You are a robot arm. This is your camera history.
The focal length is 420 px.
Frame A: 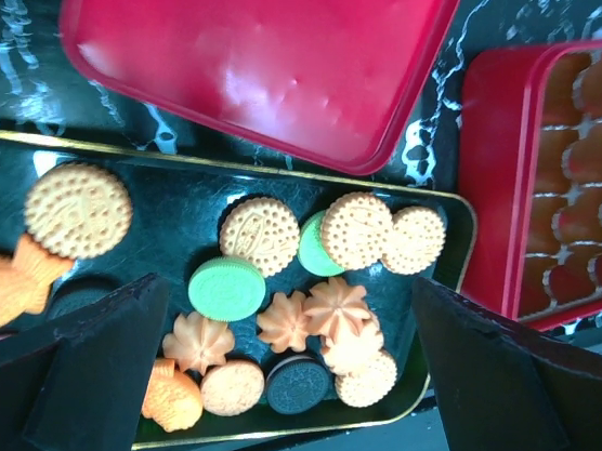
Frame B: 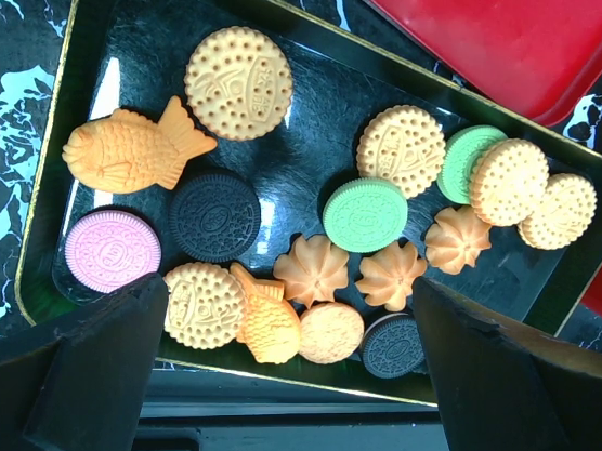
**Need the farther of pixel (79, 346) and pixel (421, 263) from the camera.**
Pixel (421, 263).

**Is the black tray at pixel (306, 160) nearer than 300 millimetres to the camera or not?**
Yes.

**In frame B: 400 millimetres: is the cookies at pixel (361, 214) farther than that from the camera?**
No.

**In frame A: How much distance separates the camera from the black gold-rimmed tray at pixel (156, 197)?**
Roughly 228 millimetres.

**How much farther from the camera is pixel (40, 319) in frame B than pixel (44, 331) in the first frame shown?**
109 millimetres.

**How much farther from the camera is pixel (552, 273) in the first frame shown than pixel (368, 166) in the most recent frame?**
76 millimetres.

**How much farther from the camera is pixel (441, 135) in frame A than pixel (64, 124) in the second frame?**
105 millimetres.

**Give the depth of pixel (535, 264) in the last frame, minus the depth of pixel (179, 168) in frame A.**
50 millimetres.

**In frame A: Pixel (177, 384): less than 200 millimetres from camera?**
No.

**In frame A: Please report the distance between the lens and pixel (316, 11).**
Roughly 226 millimetres.

